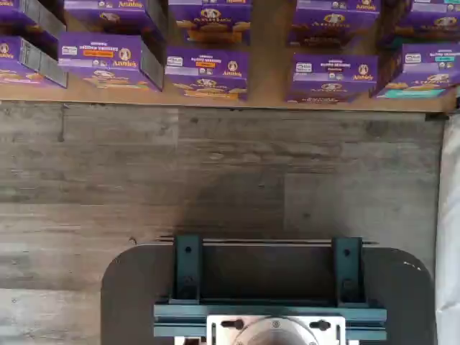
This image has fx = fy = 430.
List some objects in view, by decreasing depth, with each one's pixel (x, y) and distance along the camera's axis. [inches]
- purple snack box: [228, 21]; 31.5 in
- purple snack box: [29, 19]; 31.2 in
- purple snack box: [315, 23]; 30.8 in
- purple snack box: [410, 19]; 29.9 in
- purple snack box: [22, 62]; 29.7 in
- purple snack box: [103, 60]; 28.8 in
- purple snack box: [198, 72]; 28.7 in
- purple snack box: [329, 79]; 28.5 in
- purple snack box: [425, 70]; 28.4 in

